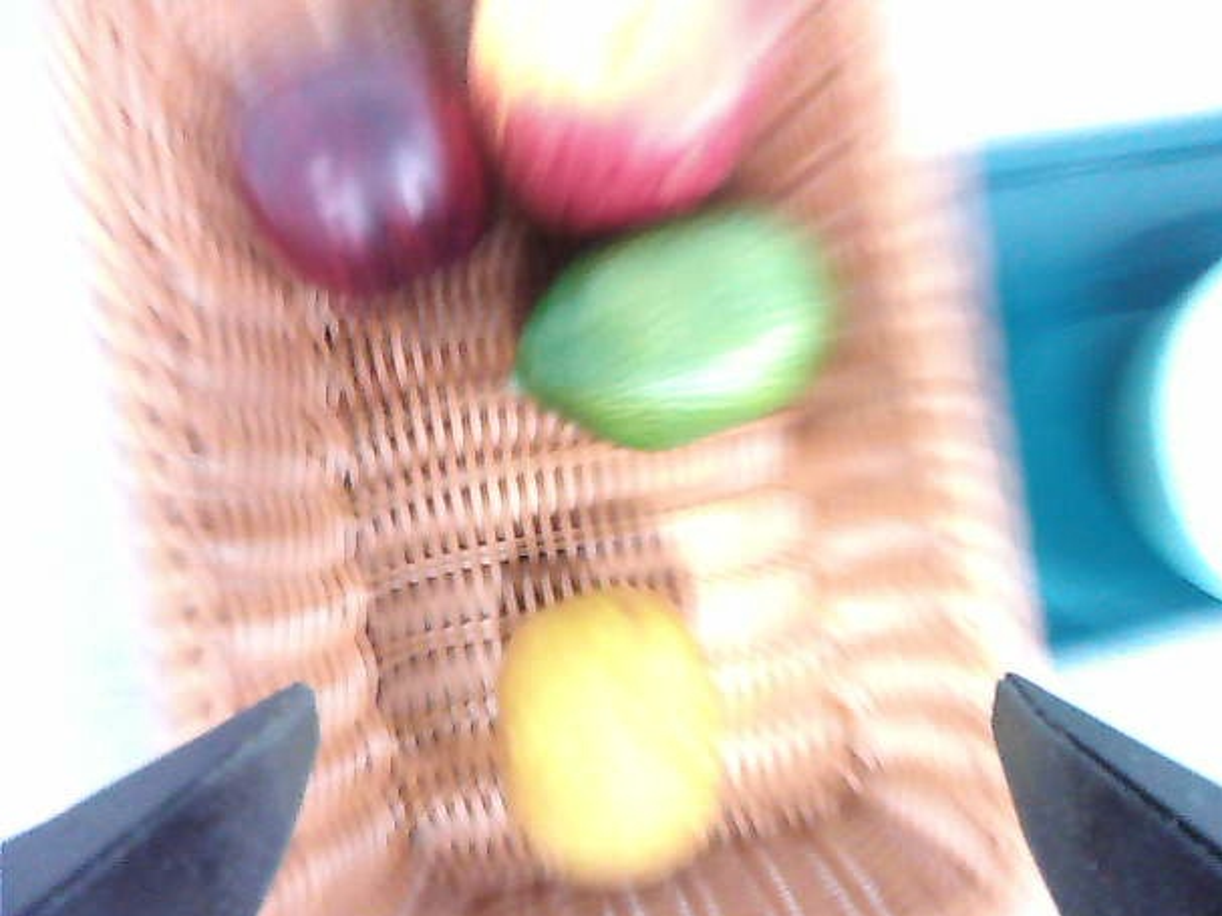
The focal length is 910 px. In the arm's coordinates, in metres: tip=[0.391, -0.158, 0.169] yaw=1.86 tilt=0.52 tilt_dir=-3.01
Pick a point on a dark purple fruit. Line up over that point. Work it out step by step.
Dark purple fruit: at (359, 162)
Going straight down, the gripper lands at: (629, 671)
Error right in the picture ≈ -0.061 m
Error up in the picture ≈ 0.115 m
Picture right, in the arm's axes = (cos(yaw), sin(yaw)) = (cos(1.86), sin(1.86)) = (-0.285, 0.958)
Picture up, in the arm's axes = (-sin(yaw), cos(yaw)) = (-0.958, -0.285)
Move = error right × picture right + error up × picture up = -0.061 × (-0.285, 0.958) + 0.115 × (-0.958, -0.285) = (-0.093, -0.091) m
Goal = tip + move = (0.391, -0.158) + (-0.093, -0.091) = (0.298, -0.249) m
Distance to move = √((-0.093)² + (-0.091)²) = 0.130 m
Already lined up (within 0.02 m)? 0.130 ≥ 0.02, so no
